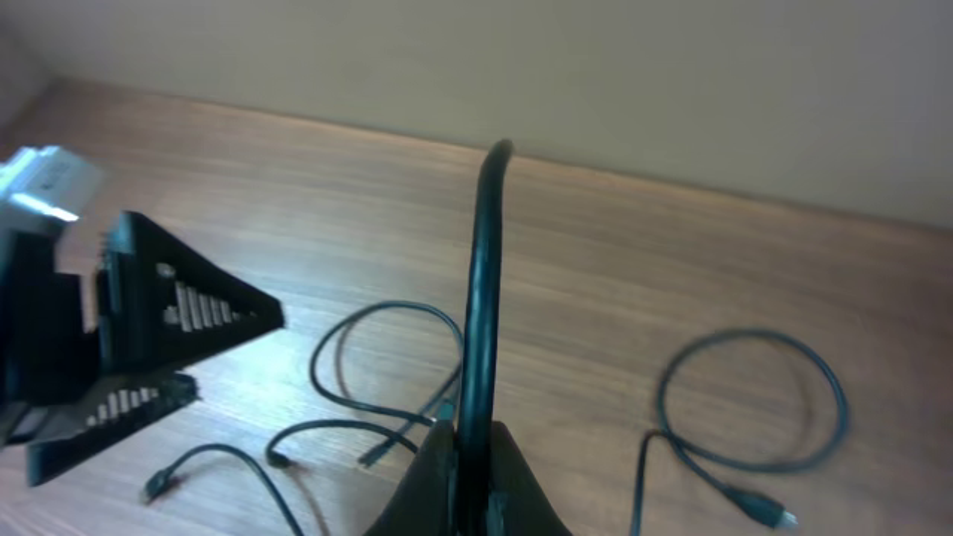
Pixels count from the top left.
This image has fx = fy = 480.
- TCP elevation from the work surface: 35 cm
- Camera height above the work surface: 45 cm
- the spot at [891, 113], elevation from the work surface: 13 cm
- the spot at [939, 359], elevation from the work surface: 0 cm
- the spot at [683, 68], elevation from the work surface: 15 cm
